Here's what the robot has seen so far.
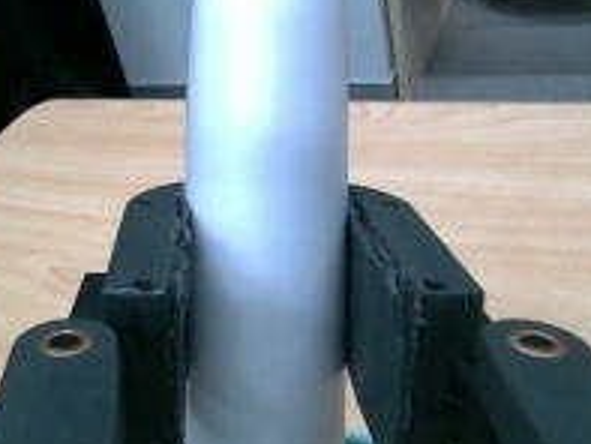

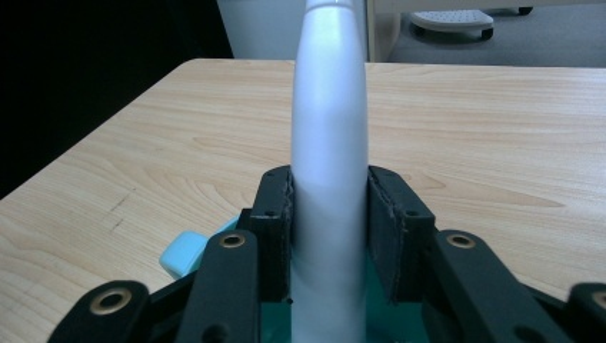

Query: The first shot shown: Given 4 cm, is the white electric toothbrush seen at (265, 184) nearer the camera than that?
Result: No.
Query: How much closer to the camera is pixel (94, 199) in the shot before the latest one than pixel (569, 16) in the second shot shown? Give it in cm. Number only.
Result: 112.2
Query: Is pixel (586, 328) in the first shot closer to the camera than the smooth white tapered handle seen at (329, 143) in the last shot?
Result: No.
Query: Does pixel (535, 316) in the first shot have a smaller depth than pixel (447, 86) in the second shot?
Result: Yes.
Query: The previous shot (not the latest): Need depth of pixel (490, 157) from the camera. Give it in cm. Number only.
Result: 36.4
